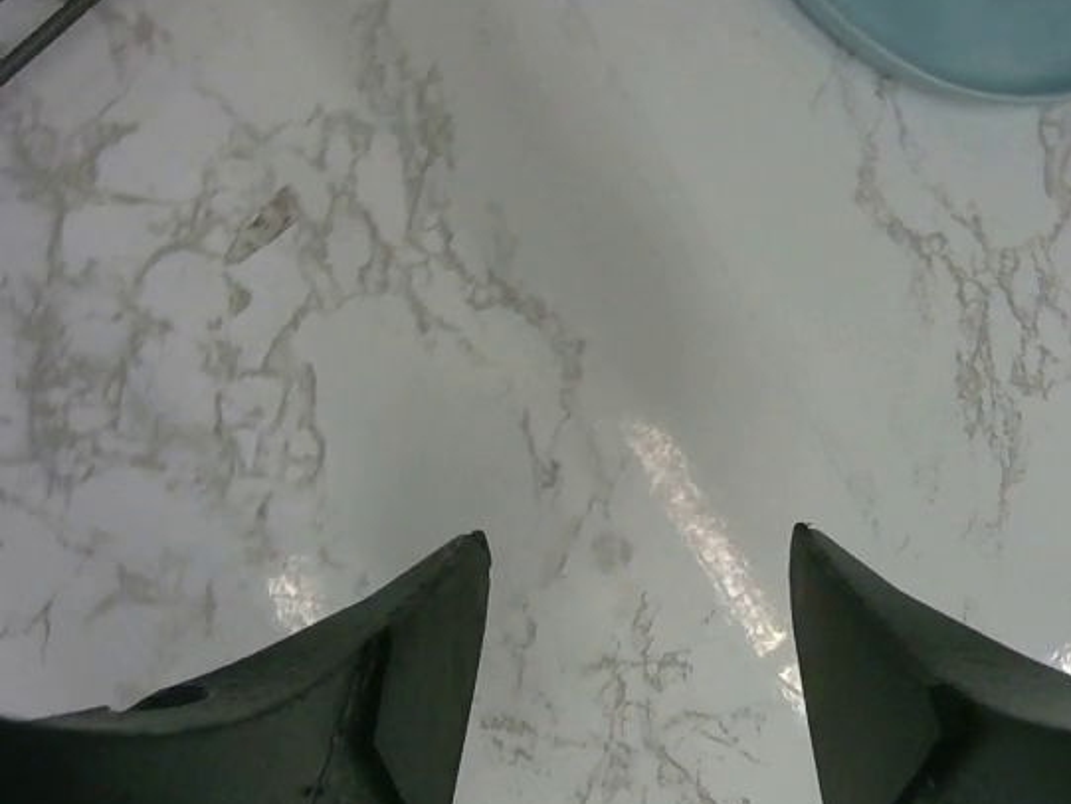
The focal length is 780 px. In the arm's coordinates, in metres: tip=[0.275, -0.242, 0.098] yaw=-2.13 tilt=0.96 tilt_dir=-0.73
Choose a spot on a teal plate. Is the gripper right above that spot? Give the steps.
Teal plate: pixel (986, 36)
Spot straight below the gripper: (571, 534)
Error right in the picture ≈ 0.146 m
Error up in the picture ≈ 0.173 m
Picture right, in the arm's axes = (cos(yaw), sin(yaw)) = (cos(-2.13), sin(-2.13)) = (-0.531, -0.848)
Picture up, in the arm's axes = (-sin(yaw), cos(yaw)) = (0.848, -0.531)
Move = error right × picture right + error up × picture up = 0.146 × (-0.531, -0.848) + 0.173 × (0.848, -0.531) = (0.069, -0.216) m
Goal = tip + move = (0.275, -0.242) + (0.069, -0.216) = (0.344, -0.458) m
Length of the move = √(0.069² + (-0.216)²) = 0.227 m
Lined up (within 0.02 m)? 0.227 ≥ 0.02, so no
